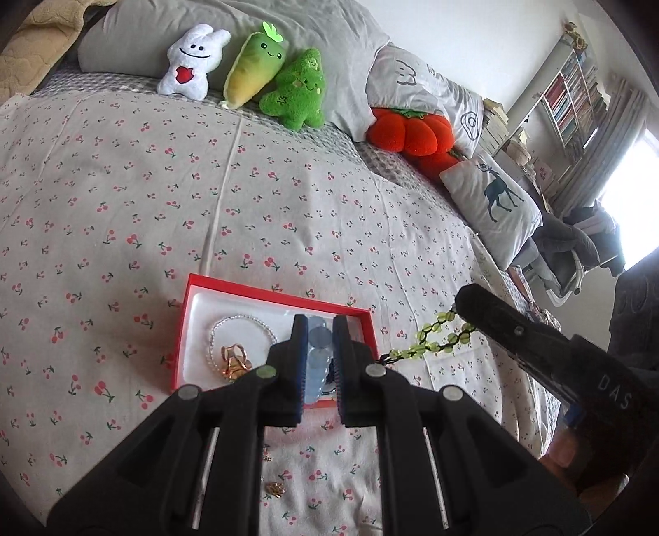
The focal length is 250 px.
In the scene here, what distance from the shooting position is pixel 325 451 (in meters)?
0.19

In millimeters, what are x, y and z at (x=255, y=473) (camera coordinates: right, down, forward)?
(-15, 50, 42)

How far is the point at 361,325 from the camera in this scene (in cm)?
25.3

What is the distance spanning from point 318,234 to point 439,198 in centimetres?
57.7

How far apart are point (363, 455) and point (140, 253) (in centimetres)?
30.0

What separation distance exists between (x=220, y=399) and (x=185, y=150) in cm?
33.1

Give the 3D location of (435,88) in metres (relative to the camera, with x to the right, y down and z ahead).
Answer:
(0.468, -0.685, 0.765)

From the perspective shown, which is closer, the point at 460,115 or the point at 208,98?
the point at 208,98

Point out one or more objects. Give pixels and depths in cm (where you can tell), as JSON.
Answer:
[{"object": "clear bead bracelet", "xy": [230, 324]}, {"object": "gold ring", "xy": [234, 361]}, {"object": "pale blue bead bracelet", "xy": [316, 359]}, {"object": "red jewelry box", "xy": [184, 331], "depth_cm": 16.0}]

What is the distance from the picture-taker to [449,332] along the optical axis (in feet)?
1.26

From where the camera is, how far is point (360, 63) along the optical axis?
1.880 feet

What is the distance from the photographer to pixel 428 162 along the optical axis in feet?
2.50

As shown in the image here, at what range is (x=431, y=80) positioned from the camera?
745 millimetres

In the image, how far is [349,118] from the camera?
0.65 meters

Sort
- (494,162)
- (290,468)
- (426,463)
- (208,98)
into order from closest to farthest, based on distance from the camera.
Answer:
(426,463) → (290,468) → (208,98) → (494,162)

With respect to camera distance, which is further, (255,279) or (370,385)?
(255,279)

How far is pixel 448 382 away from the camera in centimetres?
31.1

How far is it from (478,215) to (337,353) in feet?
2.68
